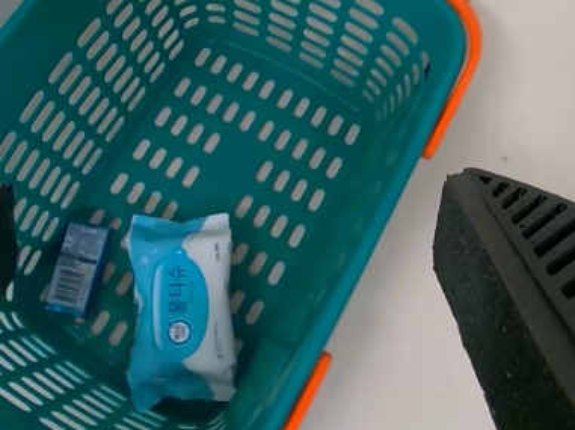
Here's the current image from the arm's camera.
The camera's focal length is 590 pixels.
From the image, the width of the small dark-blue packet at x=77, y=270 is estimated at 3.6 centimetres.
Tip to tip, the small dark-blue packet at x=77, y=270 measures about 7.5 centimetres.
